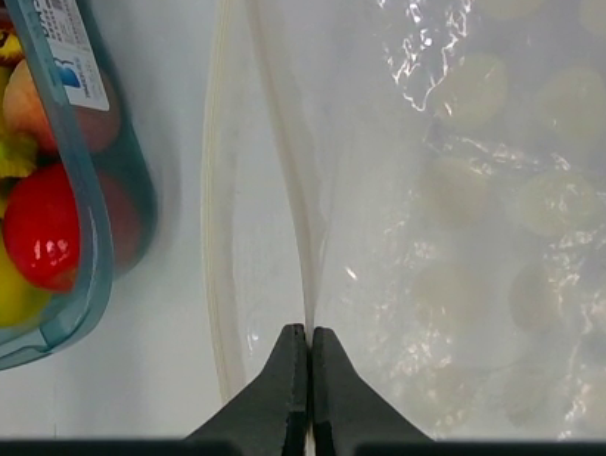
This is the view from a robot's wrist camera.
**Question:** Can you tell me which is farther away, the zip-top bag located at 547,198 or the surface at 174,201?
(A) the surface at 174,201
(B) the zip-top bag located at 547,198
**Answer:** A

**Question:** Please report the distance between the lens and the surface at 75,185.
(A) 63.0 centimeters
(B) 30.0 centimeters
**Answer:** B

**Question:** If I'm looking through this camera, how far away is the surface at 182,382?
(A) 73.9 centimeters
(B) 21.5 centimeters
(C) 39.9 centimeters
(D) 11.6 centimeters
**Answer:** C

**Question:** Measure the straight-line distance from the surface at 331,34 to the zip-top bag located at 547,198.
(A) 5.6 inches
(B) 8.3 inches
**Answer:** A

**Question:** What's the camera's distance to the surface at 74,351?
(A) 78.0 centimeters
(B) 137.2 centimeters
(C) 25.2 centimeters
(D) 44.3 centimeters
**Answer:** D

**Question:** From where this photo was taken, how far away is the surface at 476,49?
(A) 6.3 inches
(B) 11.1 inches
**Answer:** B

